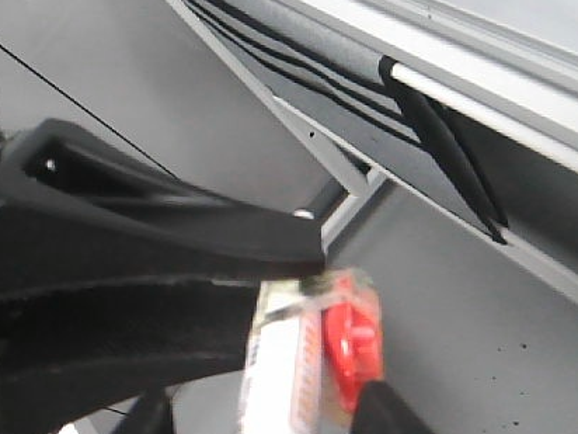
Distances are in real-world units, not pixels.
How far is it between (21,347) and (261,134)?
3.186 feet

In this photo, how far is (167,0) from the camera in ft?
2.856

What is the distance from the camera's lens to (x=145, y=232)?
5.56 inches

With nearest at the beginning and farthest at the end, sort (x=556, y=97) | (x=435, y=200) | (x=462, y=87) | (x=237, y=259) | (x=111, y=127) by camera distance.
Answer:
1. (x=237, y=259)
2. (x=556, y=97)
3. (x=462, y=87)
4. (x=435, y=200)
5. (x=111, y=127)

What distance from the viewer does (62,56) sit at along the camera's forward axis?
0.866 m

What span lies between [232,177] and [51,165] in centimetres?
97.2

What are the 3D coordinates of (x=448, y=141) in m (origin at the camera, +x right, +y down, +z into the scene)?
(0.125, -0.059, 0.548)

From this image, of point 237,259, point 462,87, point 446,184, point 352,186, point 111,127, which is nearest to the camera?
point 237,259

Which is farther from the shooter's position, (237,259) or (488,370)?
(488,370)

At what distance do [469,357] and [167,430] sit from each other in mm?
1100

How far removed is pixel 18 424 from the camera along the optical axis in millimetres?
155

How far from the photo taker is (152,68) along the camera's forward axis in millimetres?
936

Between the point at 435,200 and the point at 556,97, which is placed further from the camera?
the point at 435,200

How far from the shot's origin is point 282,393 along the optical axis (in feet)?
0.365

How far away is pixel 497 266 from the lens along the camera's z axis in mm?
1175

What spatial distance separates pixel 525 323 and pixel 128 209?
3.466 feet

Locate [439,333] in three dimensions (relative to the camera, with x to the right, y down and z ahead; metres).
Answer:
(0.258, 0.199, 1.178)

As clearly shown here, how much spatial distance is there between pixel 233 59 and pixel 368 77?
18.56 inches

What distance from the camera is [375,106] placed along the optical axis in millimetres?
564

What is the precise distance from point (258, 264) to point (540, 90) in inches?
8.96

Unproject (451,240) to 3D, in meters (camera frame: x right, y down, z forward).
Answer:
(0.290, 0.043, 1.243)

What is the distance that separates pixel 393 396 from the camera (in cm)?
10.6

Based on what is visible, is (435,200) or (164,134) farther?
(164,134)
